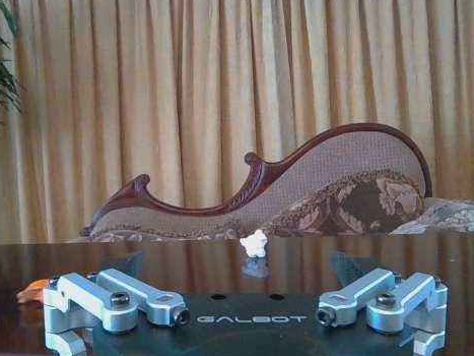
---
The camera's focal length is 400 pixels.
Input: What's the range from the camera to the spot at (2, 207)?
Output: 266 centimeters.
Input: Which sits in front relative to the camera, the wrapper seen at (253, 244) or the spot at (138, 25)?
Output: The wrapper seen at (253, 244).
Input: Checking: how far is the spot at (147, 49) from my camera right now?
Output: 251 centimeters.
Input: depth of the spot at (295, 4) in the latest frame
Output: 242 centimeters.
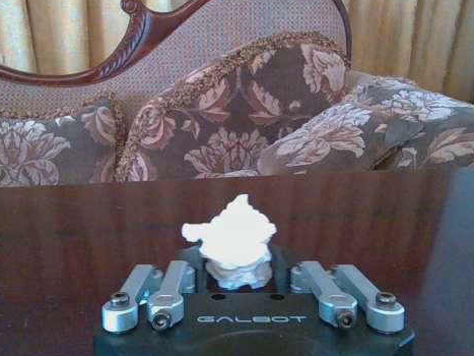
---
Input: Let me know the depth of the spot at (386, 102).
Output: 113 centimeters.
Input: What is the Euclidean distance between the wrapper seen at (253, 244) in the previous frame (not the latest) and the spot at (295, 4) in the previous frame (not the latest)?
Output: 216 centimeters.
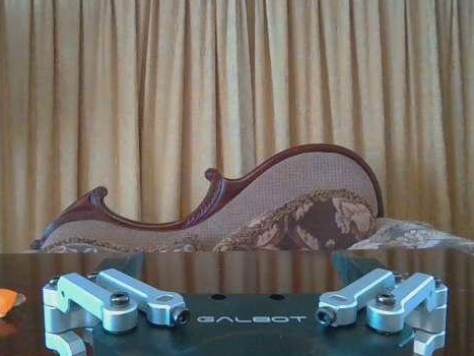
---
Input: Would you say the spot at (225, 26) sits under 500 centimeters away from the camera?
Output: Yes.
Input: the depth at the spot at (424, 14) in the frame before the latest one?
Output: 212 centimeters.
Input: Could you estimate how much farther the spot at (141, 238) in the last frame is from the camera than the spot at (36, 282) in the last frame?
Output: 130 centimeters.
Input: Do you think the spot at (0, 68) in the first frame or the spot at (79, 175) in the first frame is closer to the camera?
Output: The spot at (0, 68) in the first frame.
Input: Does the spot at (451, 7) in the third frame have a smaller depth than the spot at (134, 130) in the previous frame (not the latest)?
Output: No.
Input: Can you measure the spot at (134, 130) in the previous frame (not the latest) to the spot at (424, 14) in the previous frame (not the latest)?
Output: 175 centimeters.
